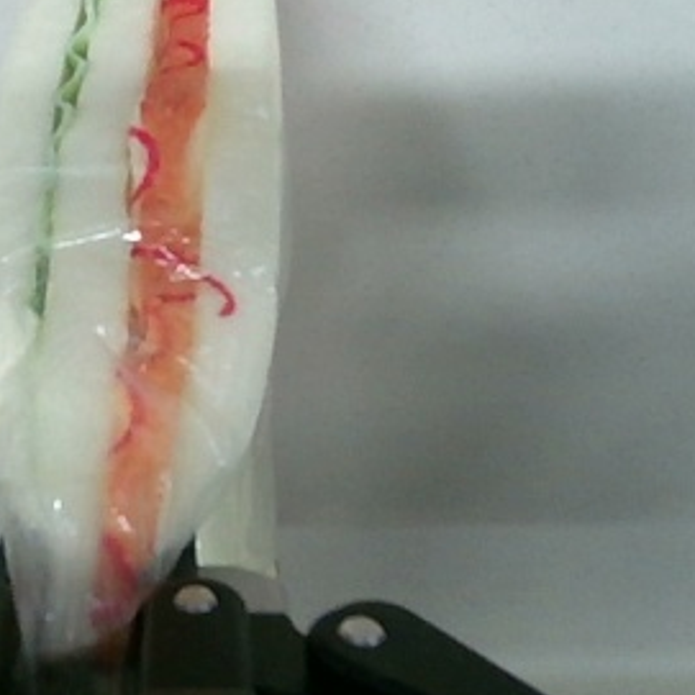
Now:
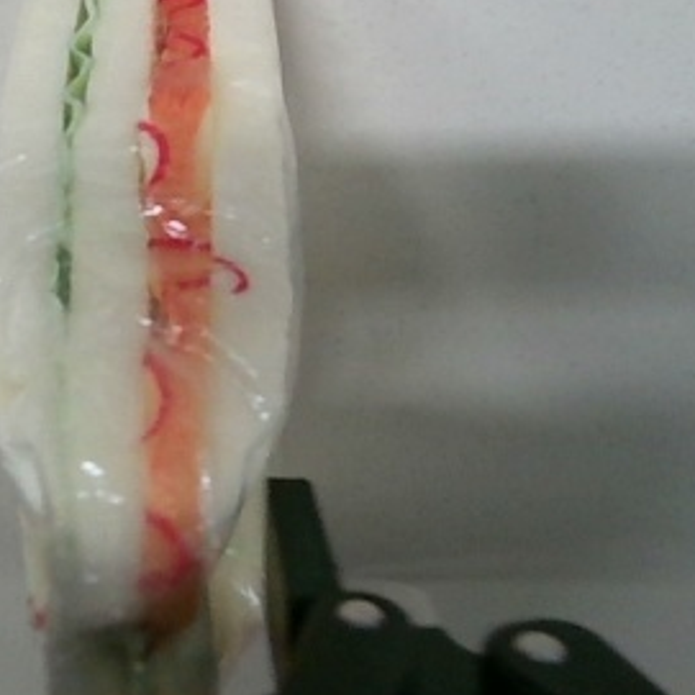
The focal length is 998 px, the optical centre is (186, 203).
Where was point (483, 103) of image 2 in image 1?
[486, 83]
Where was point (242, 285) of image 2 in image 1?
moved
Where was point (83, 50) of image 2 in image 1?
moved
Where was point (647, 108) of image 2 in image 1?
[623, 82]
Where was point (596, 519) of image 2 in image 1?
[586, 426]
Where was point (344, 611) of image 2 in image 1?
on the gripper
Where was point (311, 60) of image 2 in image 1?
[340, 50]
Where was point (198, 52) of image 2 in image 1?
moved
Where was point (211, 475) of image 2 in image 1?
moved
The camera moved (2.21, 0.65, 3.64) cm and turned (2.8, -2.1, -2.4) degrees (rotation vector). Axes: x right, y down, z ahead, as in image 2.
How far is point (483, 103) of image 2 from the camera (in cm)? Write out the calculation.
Same point in image 1: (486, 83)
Lens distortion: small
With the camera's turn undone = (486, 83) rotated by (-2.8, 2.1, 2.4) degrees = (529, 145)
Parallax in x = 529 - 483 = 46 px
Pixels from centre = 529 - 186 = 343 px
Depth = (focal length * move right - pixels from centre * move ahead) / parallax = (998 * 2.21 - 343 * 3.64) / 46 = (2205.58 - 1248.52) / 46 = 957.06 / 46 = 20.8 cm
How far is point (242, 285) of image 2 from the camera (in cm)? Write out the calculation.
Same point in image 1: it moved, so can't triangulate
Estimated depth ≈ 13.8 cm
